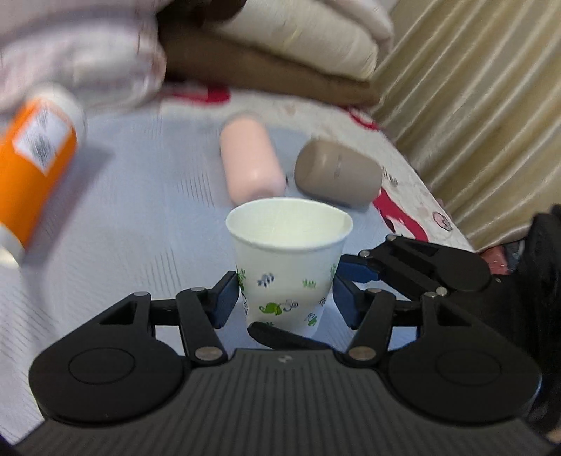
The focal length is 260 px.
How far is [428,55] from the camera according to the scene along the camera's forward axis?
0.88 m

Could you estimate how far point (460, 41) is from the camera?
0.74 meters

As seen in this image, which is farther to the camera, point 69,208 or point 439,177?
point 439,177

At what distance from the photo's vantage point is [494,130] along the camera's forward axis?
2.224 feet

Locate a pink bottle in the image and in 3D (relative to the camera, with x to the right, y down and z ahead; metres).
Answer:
(250, 161), at (-0.033, -0.054, 0.257)

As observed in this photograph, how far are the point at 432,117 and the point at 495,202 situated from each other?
46.7 cm

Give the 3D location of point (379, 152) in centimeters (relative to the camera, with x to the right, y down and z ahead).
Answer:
(26.2, -17.5, 67.3)

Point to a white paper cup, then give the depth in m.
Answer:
[288,266], 0.116 m

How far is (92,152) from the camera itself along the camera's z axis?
22.3 cm

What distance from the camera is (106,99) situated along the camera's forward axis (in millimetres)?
265

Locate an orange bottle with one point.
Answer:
(32,168)

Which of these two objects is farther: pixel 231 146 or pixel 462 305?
pixel 231 146

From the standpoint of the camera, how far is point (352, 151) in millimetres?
334

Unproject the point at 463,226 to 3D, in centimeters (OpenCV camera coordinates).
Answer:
(65.0, 3.6, 78.8)

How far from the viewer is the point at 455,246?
0.57m

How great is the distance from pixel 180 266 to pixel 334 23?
584 millimetres

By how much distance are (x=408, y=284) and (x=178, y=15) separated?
55.4cm

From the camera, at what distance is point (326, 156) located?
12.24 inches

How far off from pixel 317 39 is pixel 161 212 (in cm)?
49.1

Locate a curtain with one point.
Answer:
[473,105]

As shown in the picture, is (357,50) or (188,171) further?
(357,50)

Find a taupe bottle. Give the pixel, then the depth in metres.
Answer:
(337,175), 0.315 metres

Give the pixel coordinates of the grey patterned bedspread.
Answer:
(140, 217)
